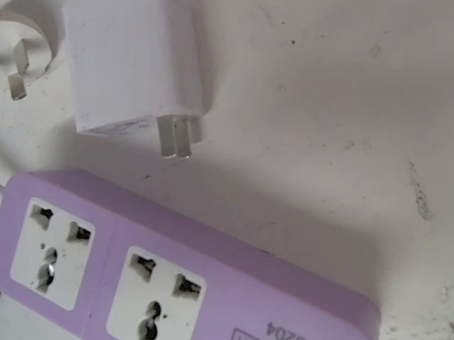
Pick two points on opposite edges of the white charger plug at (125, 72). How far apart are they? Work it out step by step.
Actual size ≈ 5.1 cm
Edge pixels: (72, 79), (198, 63)
Size in pixels = sqrt((198 - 72)^2 + (79 - 63)^2) = 127 px
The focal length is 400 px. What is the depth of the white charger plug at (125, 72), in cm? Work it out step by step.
Depth = focal length * actual size / size in pixels = 400 * 5.1 / 127 = 16.1 cm
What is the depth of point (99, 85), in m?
0.16
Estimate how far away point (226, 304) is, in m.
0.14
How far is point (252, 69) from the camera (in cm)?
17.0
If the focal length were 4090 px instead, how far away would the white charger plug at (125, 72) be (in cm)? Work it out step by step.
Depth = focal length * actual size / size in pixels = 4090 * 5.1 / 127 = 164.2 cm
